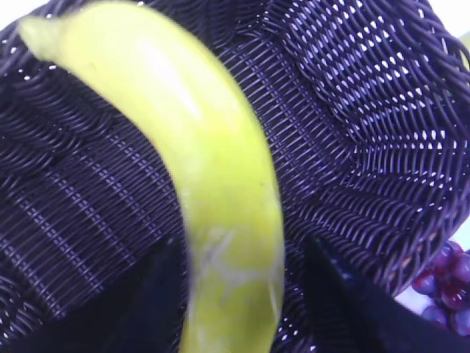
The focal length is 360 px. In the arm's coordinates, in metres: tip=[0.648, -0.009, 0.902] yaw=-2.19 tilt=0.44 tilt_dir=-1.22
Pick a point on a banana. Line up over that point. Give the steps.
Banana: at (214, 184)
Spot straight below the gripper: (188, 211)
Offset right in the picture ~ -0.013 m (measured parallel to the ground, though from here the point appears right of the landing spot)
Offset up in the picture ~ 0.027 m
Picture right, in the arm's axes = (cos(yaw), sin(yaw)) = (cos(-2.19), sin(-2.19)) = (-0.580, -0.814)
Picture up, in the arm's axes = (-sin(yaw), cos(yaw)) = (0.814, -0.580)
Move = offset right * picture right + offset up * picture up = -0.013 * (-0.580, -0.814) + 0.027 * (0.814, -0.580) = (0.030, -0.005) m
Target = tip + move = (0.648, -0.009) + (0.030, -0.005) = (0.678, -0.014) m
Length of the move = sqrt(0.030**2 + (-0.005)**2) = 0.030 m
Lined up to begin with (within 0.02 m)? 0.030 >= 0.02, so no
